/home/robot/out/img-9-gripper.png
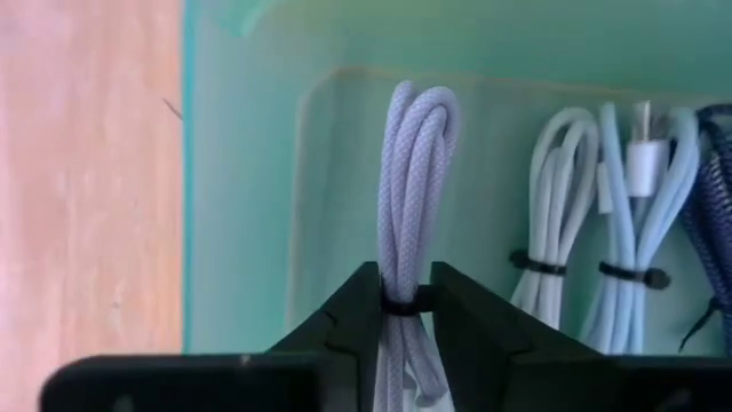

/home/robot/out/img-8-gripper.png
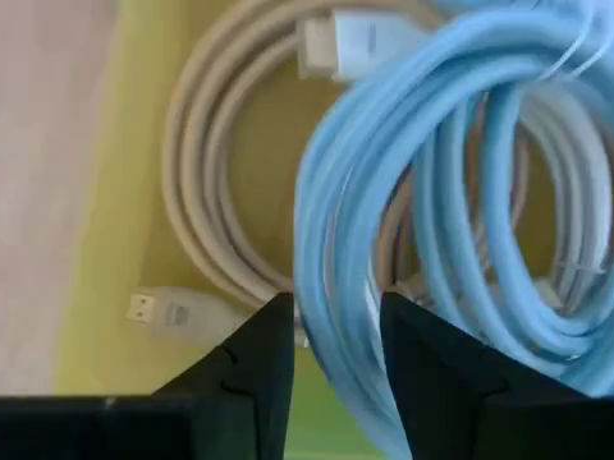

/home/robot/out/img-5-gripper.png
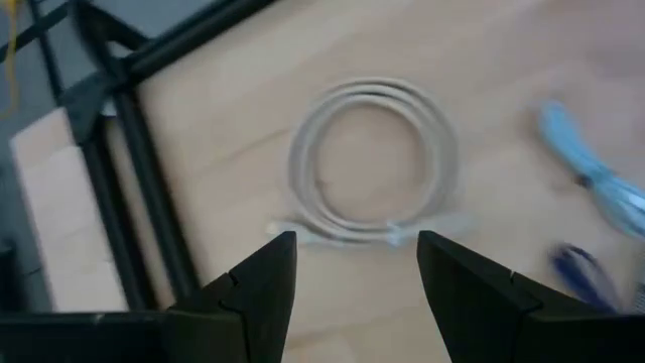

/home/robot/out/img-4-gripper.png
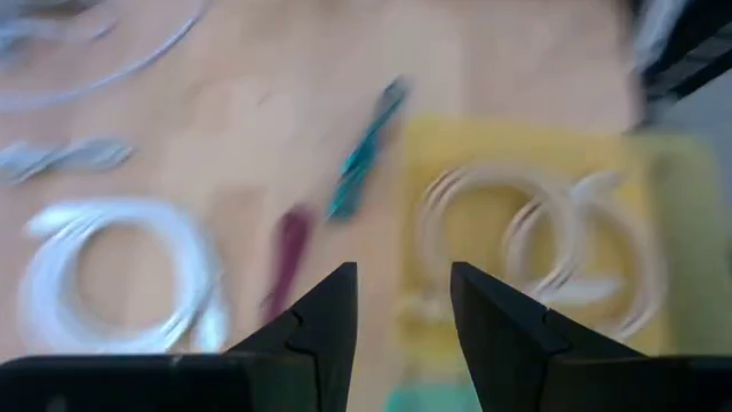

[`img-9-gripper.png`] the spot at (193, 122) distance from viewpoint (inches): 5.1
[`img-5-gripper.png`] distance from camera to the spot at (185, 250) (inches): 12.5
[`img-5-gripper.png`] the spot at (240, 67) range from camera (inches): 12.2
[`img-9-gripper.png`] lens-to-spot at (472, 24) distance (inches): 4.8
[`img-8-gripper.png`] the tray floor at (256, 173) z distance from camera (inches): 6.5
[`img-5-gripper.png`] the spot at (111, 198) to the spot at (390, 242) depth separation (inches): 2.5
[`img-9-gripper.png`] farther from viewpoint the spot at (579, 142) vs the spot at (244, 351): spot at (244, 351)
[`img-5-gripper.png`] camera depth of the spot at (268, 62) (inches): 11.9
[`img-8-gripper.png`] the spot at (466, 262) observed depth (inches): 4.7
